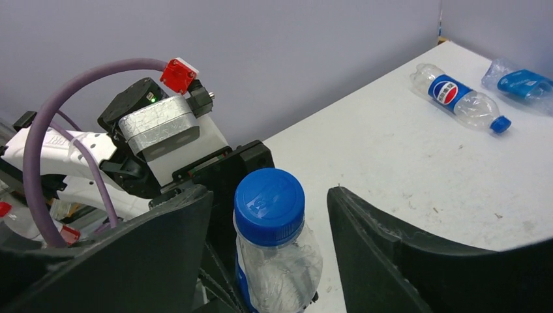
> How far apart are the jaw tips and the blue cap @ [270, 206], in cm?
2.9 cm
